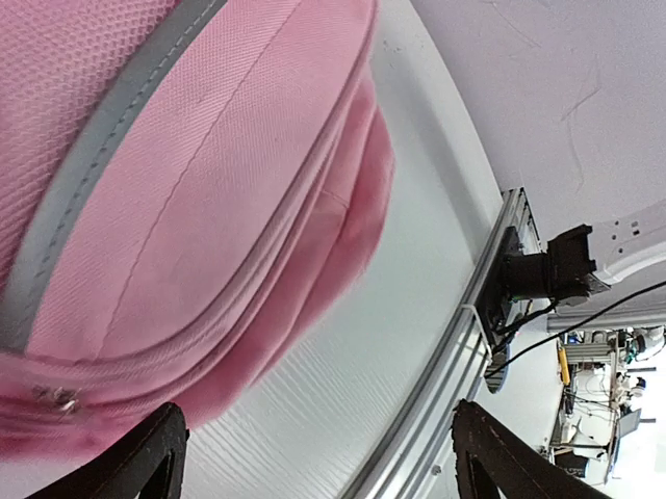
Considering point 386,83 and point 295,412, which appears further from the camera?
point 386,83

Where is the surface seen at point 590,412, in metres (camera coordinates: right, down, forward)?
(2.261, 1.438, 2.179)

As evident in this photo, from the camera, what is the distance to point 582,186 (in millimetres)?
474

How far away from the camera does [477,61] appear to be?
0.467m

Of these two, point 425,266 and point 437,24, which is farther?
point 437,24

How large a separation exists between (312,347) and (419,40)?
436 millimetres

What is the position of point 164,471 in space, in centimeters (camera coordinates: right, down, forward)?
(-4.3, 6.2, 7.6)

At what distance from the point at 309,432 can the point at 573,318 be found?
2.087ft

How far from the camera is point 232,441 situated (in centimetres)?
18.4

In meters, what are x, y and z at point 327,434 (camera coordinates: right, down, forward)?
(0.002, 0.139, 0.233)

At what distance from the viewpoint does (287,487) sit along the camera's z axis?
202mm

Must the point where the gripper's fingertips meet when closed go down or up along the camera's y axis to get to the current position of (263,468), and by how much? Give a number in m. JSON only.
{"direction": "down", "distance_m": 0.093}

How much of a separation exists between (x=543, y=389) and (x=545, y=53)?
24.50 inches

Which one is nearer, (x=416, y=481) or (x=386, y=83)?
(x=416, y=481)

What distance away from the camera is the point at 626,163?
0.406 meters

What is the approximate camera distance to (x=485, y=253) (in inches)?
17.70

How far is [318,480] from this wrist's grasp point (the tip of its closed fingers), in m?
0.176

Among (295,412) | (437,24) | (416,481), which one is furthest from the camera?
(437,24)

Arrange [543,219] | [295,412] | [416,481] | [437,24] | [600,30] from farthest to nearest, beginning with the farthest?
[543,219] > [437,24] > [600,30] > [416,481] > [295,412]

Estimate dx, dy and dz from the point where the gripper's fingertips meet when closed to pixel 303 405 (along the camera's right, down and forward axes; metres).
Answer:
(-0.015, 0.059, 0.129)

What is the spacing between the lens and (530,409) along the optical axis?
1.722 ft

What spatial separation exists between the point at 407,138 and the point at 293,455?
31.4 centimetres

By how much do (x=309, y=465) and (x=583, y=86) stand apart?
1.905ft

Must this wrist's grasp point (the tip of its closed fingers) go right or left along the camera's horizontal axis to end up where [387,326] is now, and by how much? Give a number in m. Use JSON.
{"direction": "right", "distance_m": 0.054}

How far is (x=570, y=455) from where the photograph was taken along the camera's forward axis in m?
2.688

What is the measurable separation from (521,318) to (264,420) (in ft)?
1.269

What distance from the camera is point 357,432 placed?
0.253 meters
